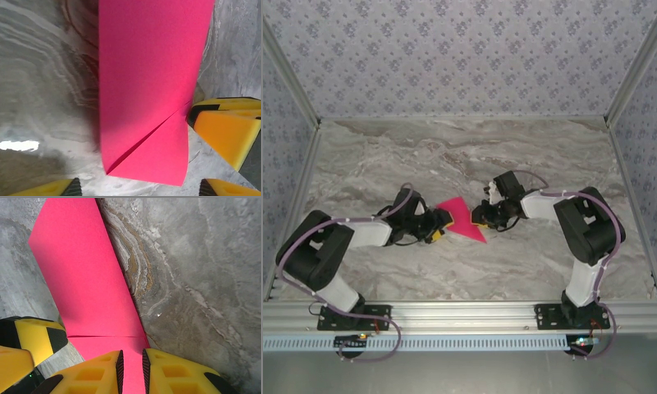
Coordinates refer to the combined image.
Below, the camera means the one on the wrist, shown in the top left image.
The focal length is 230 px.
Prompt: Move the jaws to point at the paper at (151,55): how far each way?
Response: Right 0.005 meters / up 0.049 meters.

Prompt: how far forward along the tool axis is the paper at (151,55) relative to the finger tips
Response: 0.035 meters.

